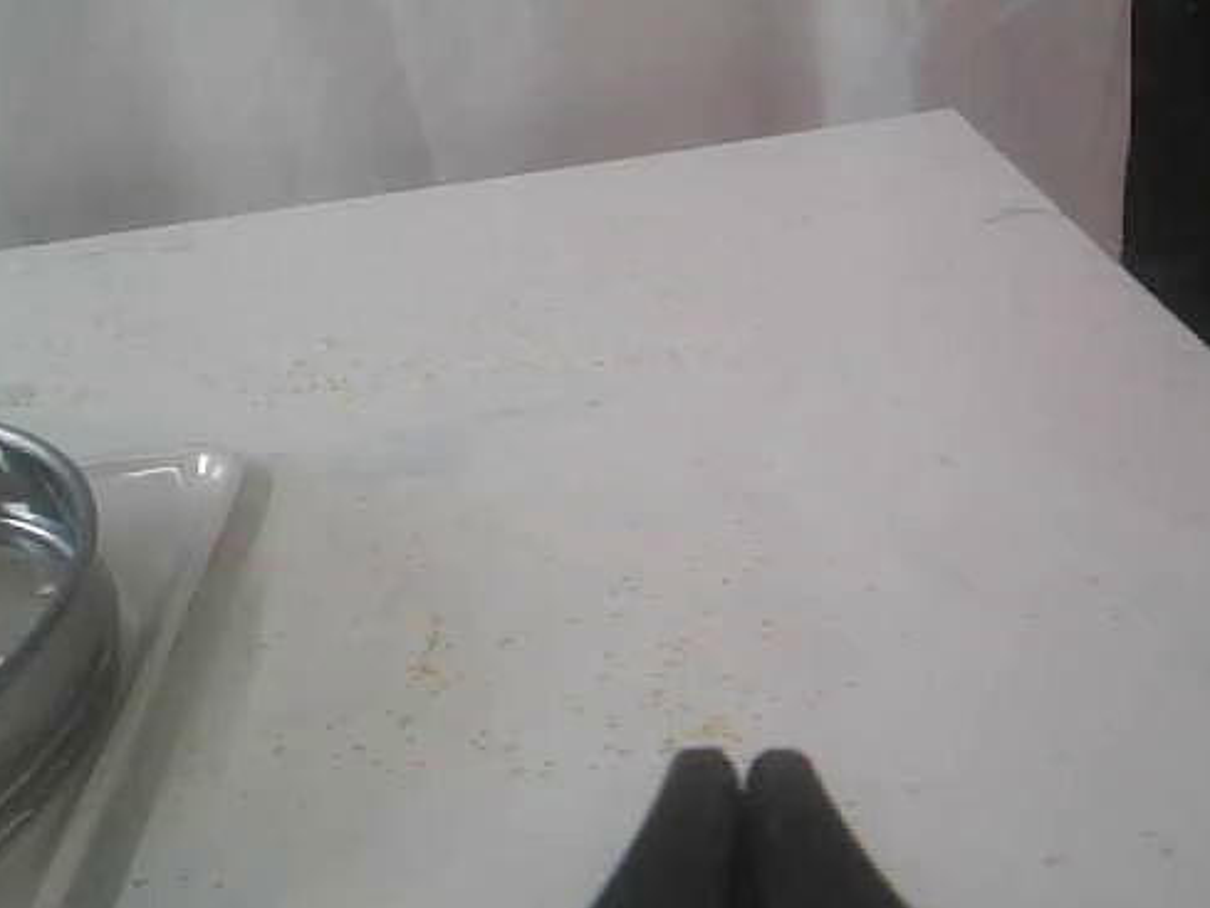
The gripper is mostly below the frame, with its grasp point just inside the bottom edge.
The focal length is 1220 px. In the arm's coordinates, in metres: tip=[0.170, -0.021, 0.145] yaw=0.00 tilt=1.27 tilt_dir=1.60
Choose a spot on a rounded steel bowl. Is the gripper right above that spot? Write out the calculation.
Rounded steel bowl: at (21, 585)
Where the gripper would land: below the image
Error right in the image ~ -0.239 m
Error up in the image ~ 0.229 m
Image right, in the arm's axes = (cos(yaw), sin(yaw)) = (cos(0.00), sin(0.00)) = (1.000, 0.000)
Image up, in the arm's axes = (-sin(yaw), cos(yaw)) = (0.000, 1.000)
Move = error right * image right + error up * image up = -0.239 * (1.000, 0.000) + 0.229 * (0.000, 1.000) = (-0.239, 0.229) m
New position = tip + move = (0.170, -0.021) + (-0.239, 0.229) = (-0.069, 0.208) m
Length of the move = sqrt((-0.239)**2 + 0.229**2) = 0.331 m
Lined up (within 0.02 m)? 0.331 >= 0.02, so no
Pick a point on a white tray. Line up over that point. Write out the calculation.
White tray: at (164, 503)
Where the gripper would land: below the image
Error right in the image ~ -0.215 m
Error up in the image ~ 0.284 m
Image right, in the arm's axes = (cos(yaw), sin(yaw)) = (cos(0.00), sin(0.00)) = (1.000, 0.000)
Image up, in the arm's axes = (-sin(yaw), cos(yaw)) = (0.000, 1.000)
Move = error right * image right + error up * image up = -0.215 * (1.000, 0.000) + 0.284 * (0.000, 1.000) = (-0.215, 0.284) m
New position = tip + move = (0.170, -0.021) + (-0.215, 0.284) = (-0.045, 0.263) m
Length of the move = sqrt((-0.215)**2 + 0.284**2) = 0.356 m
Lined up before moving (within 0.02 m)? 0.356 >= 0.02, so no
